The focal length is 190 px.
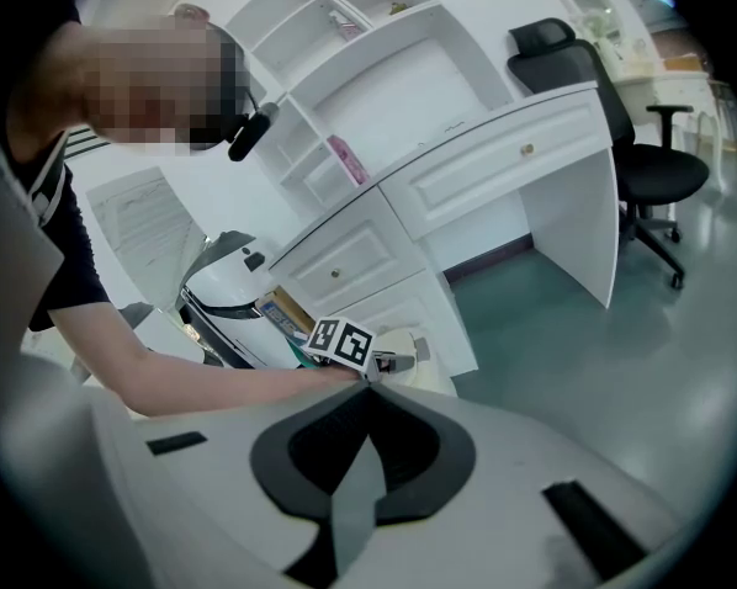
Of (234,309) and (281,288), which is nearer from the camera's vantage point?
(281,288)

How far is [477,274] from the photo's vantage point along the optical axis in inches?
43.13

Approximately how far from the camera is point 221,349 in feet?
3.271

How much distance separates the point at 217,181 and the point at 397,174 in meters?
1.498

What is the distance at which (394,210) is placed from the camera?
0.364 m

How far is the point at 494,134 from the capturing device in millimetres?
243

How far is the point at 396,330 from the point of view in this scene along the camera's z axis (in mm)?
523

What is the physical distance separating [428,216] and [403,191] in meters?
0.073

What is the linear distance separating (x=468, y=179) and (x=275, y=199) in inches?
46.16

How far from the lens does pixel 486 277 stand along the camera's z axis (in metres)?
1.024

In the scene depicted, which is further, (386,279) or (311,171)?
(311,171)

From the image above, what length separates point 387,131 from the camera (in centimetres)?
72.7

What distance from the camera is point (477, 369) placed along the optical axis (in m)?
0.668

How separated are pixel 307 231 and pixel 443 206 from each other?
1.009ft

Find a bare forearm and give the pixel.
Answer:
(207, 380)

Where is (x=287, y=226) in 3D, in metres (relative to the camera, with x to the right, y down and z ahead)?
(-0.553, -0.466, 1.164)

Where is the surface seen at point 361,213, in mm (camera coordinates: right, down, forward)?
(-15, -173, 378)

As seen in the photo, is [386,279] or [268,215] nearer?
[386,279]
